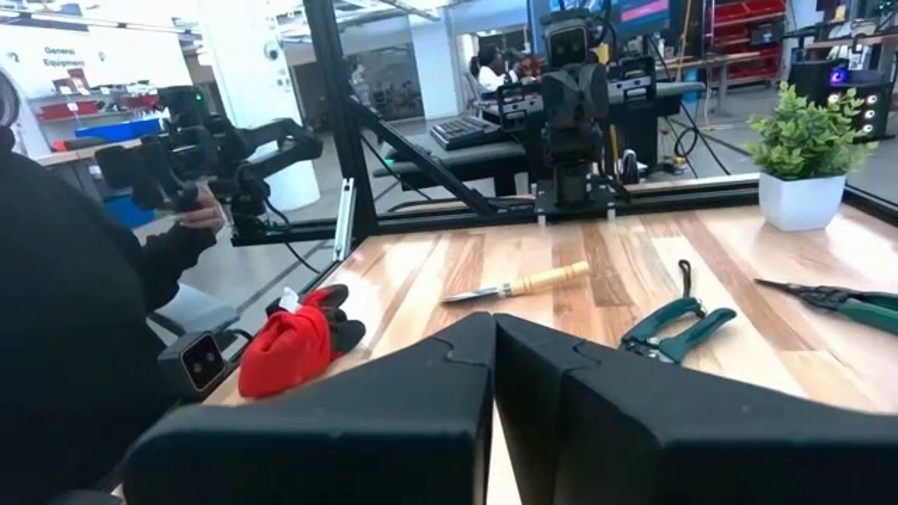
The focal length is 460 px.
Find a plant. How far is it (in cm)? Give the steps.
Location: (806, 149)
Endpoints: (805, 177), (812, 102)
Span in pixels = √((812 - 805)² + (177 - 102)²) = 75 px
Actual span ≈ 8.6 cm
Depth = focal length · actual span / span in pixels = 460 · 8.6 / 75 = 52.7 cm
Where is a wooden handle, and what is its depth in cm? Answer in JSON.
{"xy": [547, 279], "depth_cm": 51.9}
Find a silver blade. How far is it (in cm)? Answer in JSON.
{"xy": [484, 292], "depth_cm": 51.9}
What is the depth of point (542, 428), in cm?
7.1
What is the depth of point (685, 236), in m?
0.606
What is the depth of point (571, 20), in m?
0.563
